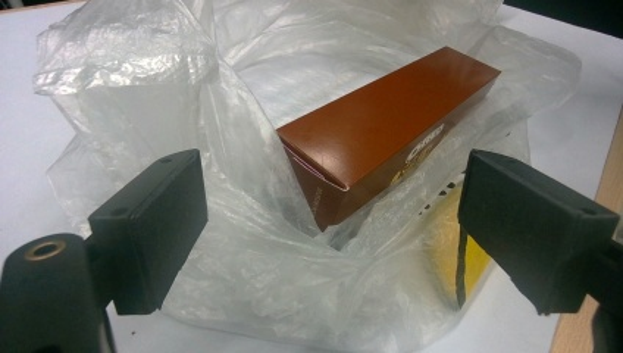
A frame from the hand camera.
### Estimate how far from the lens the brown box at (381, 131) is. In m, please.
0.166 metres.

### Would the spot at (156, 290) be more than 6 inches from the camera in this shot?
No.

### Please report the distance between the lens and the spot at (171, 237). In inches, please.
3.1 inches.

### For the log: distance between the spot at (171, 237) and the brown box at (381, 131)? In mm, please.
118 millimetres.

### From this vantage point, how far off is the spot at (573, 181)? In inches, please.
9.6 inches.

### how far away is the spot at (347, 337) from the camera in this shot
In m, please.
0.141 metres.

